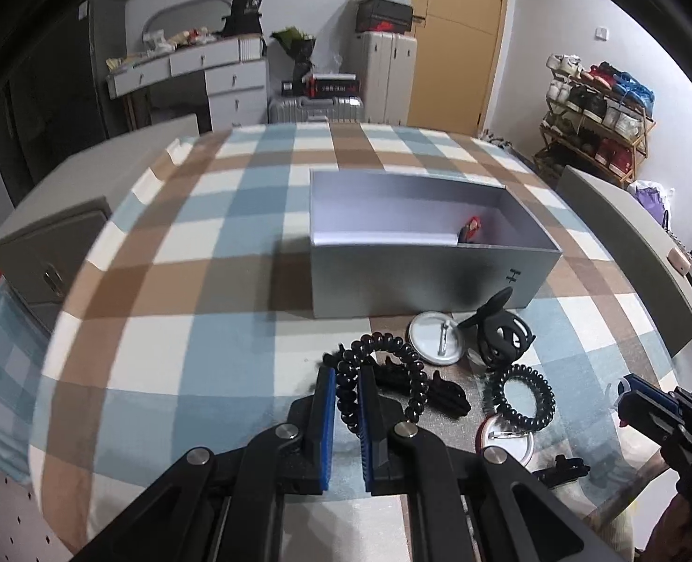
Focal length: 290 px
Q1. what is distance of point (261, 77) to the camera
Use metres.
A1. 1.230 m

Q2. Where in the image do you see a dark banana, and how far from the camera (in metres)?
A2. dark banana not visible

Q3. Where in the image can you see the checked desk?
A3. (180, 313)

Q4. Where in the image do you see a white round badge, and how far from the camera (in metres)?
A4. (438, 343), 0.181 m

Q5. At which pixel can you see an open grey rectangular box, and how far away, in metres?
A5. (419, 278), 0.173 m

Q6. How far does the camera sit from point (530, 145)? Use metres.
A6. 1.649 m

